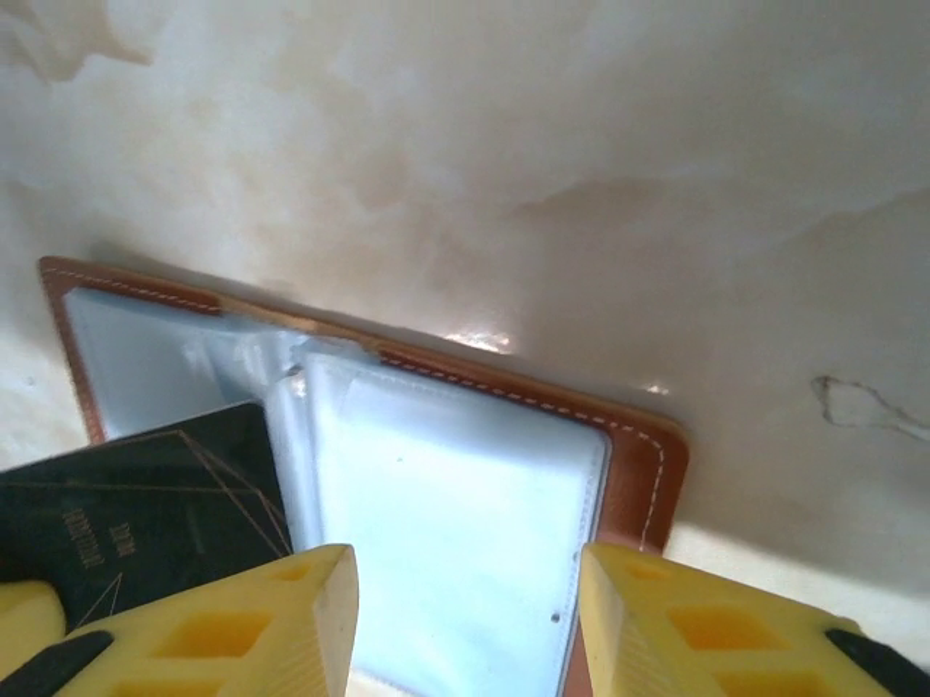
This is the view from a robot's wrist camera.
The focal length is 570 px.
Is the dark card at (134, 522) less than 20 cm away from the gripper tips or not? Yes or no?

yes

